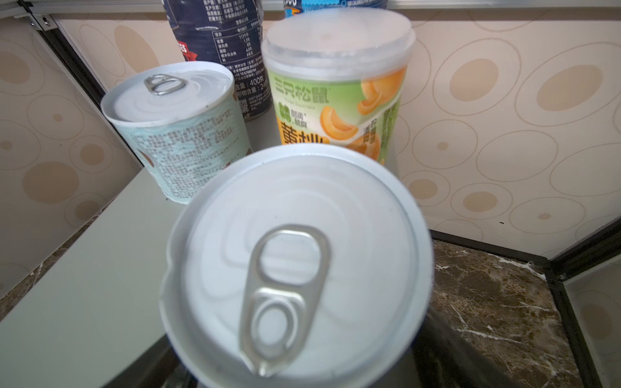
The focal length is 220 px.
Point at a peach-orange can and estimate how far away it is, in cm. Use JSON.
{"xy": [337, 54], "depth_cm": 8.6}
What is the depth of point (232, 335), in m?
0.063
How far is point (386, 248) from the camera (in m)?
0.076
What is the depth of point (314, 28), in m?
0.104
